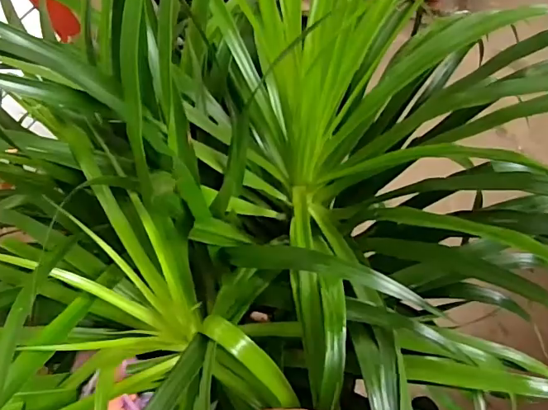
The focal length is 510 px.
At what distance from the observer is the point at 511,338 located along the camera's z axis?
4.680 ft

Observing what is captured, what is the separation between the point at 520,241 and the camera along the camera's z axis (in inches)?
16.70

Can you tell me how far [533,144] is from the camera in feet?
5.924

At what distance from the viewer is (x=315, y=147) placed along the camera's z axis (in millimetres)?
535

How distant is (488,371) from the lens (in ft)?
1.500

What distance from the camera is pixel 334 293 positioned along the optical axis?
0.444 m

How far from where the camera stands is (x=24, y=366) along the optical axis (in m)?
0.326

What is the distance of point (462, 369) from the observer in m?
0.456
